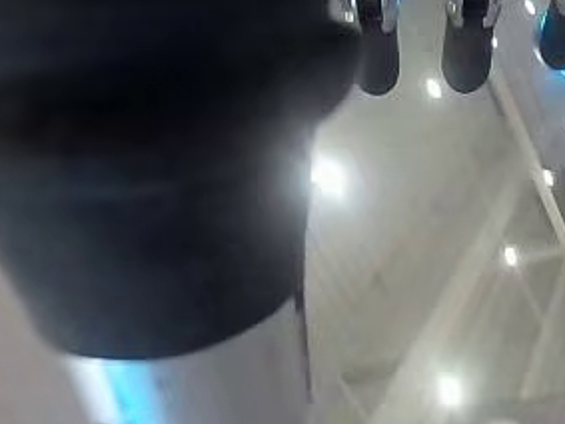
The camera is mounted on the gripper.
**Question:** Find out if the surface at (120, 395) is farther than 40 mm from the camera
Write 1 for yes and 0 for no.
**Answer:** 1

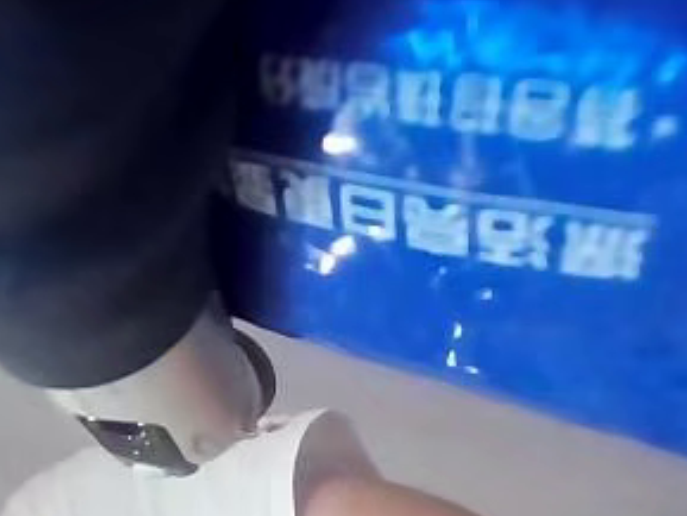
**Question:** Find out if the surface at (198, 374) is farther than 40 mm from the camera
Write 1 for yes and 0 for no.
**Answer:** 1

